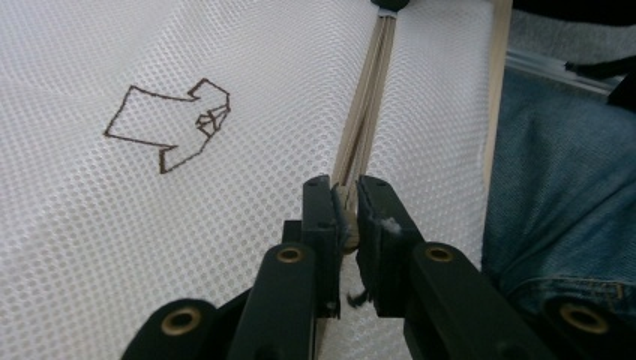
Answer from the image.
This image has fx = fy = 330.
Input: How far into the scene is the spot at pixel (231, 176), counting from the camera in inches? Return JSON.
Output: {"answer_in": 6.5}
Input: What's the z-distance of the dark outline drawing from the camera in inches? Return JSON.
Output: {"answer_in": 7.1}
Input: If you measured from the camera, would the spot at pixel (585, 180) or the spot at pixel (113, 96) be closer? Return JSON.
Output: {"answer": "spot at pixel (113, 96)"}
